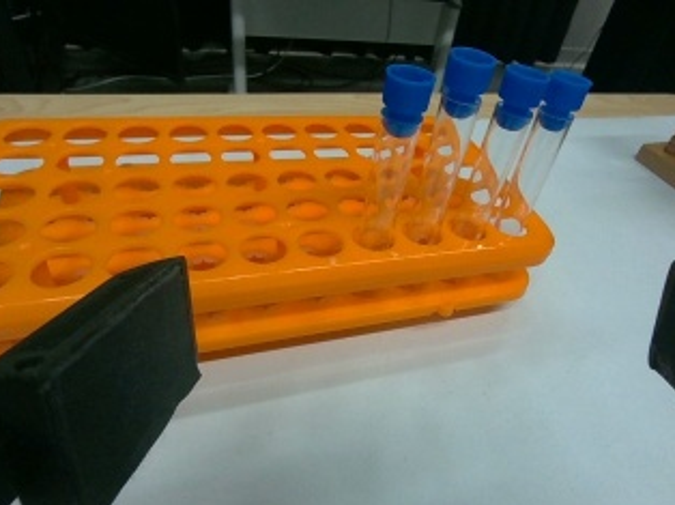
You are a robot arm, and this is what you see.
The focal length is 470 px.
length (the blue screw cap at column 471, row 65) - 2 centimetres.
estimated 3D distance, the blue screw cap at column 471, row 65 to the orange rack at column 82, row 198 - 16 centimetres.
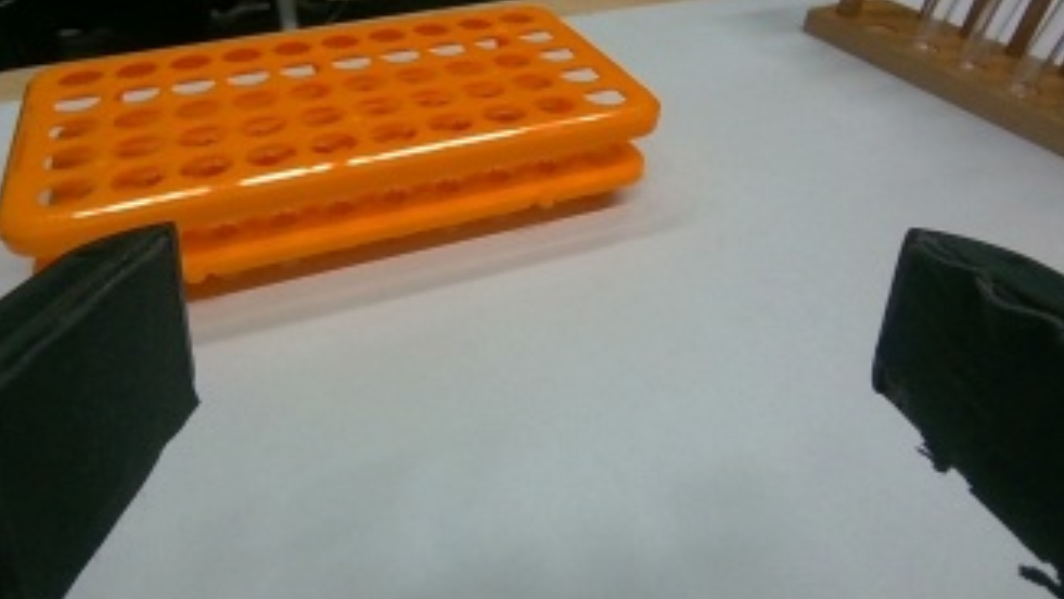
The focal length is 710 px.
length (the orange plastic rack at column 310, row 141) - 24 centimetres.
